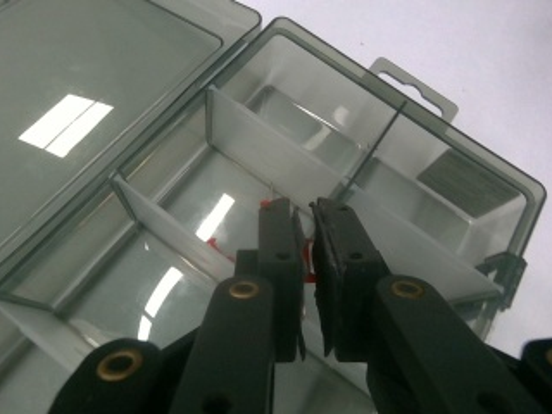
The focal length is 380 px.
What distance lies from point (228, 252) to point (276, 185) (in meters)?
0.036

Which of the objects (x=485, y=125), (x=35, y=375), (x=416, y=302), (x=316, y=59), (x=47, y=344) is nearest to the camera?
(x=416, y=302)

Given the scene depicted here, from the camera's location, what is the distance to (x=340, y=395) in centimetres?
14.5

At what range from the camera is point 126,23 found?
18.8 cm

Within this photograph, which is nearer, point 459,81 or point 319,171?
point 319,171

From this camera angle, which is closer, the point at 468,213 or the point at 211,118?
the point at 211,118

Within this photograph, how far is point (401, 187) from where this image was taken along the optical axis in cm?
18.3

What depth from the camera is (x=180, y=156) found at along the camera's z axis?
16.8cm

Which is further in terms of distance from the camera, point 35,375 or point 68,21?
point 68,21

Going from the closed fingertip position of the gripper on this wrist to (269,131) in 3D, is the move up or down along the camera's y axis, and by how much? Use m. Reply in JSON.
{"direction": "up", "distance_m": 0.035}

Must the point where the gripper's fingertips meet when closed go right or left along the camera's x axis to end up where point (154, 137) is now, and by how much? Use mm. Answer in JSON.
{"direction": "left", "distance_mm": 48}

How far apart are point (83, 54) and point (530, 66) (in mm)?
253

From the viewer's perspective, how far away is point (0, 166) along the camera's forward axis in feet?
0.496

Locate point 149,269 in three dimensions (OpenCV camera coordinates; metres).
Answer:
(-0.051, 0.025, 0.149)

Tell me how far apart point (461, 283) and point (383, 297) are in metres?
0.088

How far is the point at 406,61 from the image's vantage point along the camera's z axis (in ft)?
0.704

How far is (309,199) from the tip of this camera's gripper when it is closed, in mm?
46

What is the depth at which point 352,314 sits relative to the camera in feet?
0.246

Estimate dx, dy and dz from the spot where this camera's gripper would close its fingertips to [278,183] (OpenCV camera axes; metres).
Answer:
(-0.005, -0.018, 0.050)

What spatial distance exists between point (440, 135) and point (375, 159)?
37mm

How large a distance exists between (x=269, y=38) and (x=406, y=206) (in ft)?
0.324

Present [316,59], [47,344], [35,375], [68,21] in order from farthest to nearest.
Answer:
[68,21]
[316,59]
[35,375]
[47,344]

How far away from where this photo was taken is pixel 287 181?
15.8 centimetres

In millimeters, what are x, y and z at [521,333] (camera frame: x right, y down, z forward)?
(109, 56, 167)

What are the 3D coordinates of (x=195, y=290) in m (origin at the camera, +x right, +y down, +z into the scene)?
(-0.032, 0.034, 0.150)

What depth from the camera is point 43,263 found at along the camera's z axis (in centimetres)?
14.3

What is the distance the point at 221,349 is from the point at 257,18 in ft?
0.646
